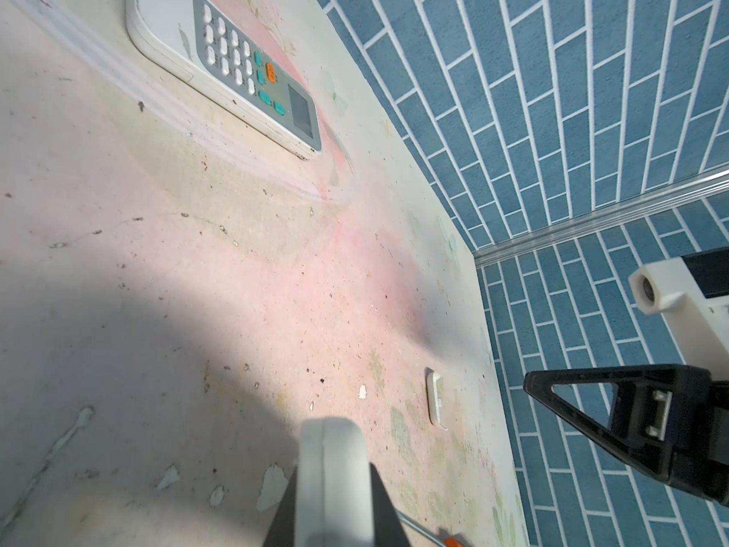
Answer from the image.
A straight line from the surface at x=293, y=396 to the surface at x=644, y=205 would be 847 millimetres long.
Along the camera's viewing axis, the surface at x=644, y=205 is 718 millimetres out.
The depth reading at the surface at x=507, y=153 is 609 millimetres.
